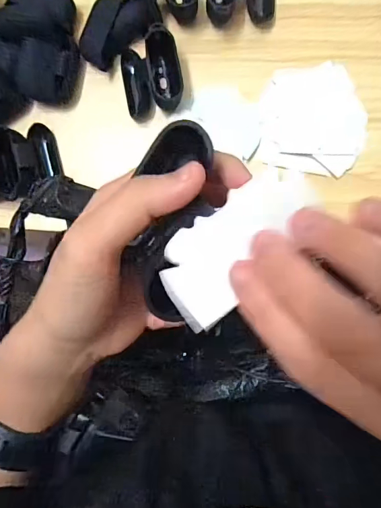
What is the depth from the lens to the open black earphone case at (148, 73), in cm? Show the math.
Edge pixels: (153, 24), (169, 113)
Real span across the view ≈ 8.3 cm
Span in pixels = sqrt((169 - 153)^2 + (113 - 24)^2) = 90 px
Focal length ≈ 380 px
Depth = focal length * real span / span in pixels = 380 * 8.3 / 90 = 35.0 cm
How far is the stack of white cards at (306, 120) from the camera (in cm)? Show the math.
Edge pixels: (325, 61), (325, 176)
Real span across the view ≈ 10.7 cm
Span in pixels = 176 - 61 = 115 px
Depth = focal length * real span / span in pixels = 380 * 10.7 / 115 = 35.4 cm
